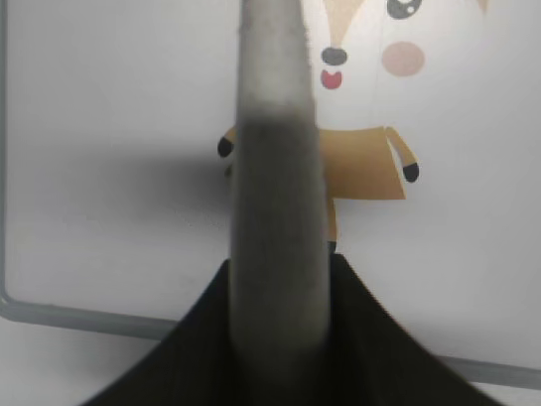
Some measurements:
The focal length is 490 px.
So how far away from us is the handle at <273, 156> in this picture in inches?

3.3 in

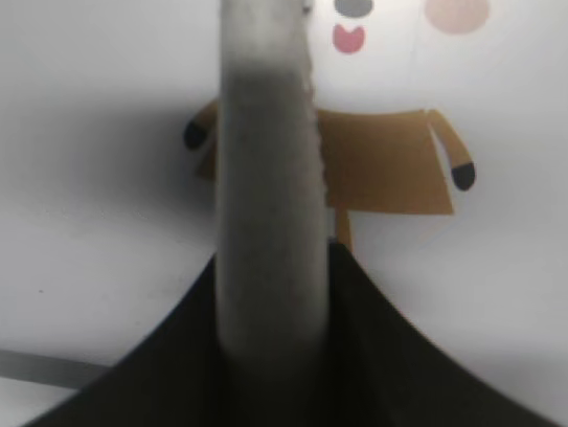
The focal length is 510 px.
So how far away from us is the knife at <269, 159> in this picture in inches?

3.3 in

